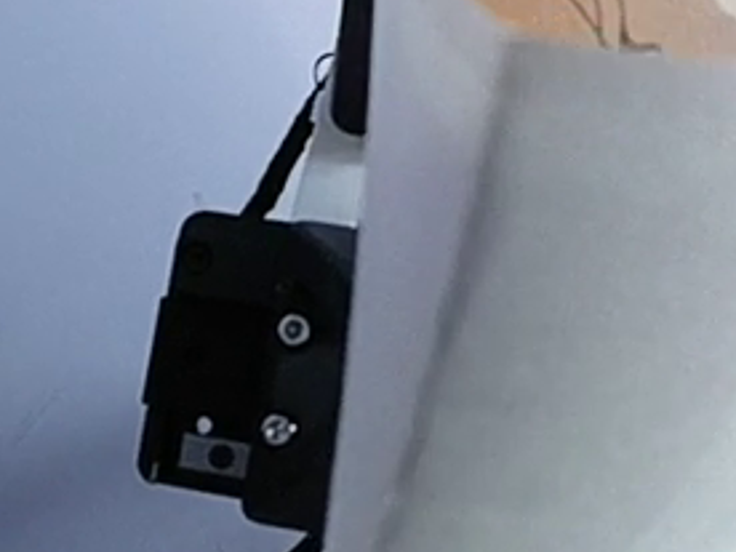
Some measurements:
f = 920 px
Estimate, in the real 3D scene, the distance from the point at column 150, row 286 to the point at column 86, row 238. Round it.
7 cm

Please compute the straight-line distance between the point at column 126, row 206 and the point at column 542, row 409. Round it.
71 cm

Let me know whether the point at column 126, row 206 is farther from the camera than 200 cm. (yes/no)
No

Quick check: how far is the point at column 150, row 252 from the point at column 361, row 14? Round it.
57 cm

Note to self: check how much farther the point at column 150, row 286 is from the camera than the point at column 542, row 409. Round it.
68 cm

